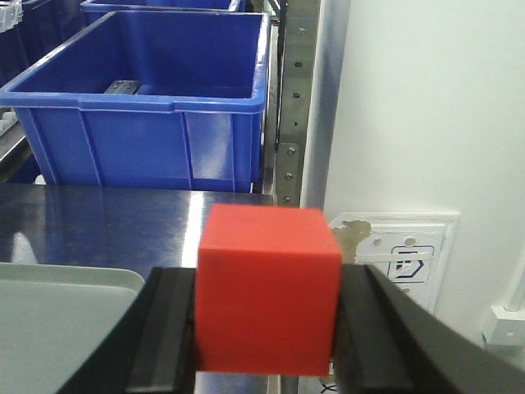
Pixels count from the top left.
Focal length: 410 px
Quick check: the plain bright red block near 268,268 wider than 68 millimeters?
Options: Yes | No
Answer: No
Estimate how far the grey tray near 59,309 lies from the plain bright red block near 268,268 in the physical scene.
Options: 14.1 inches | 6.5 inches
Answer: 14.1 inches
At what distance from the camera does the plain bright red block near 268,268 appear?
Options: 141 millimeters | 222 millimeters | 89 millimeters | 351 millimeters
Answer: 89 millimeters
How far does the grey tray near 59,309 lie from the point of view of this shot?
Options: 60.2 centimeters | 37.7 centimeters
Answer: 37.7 centimeters
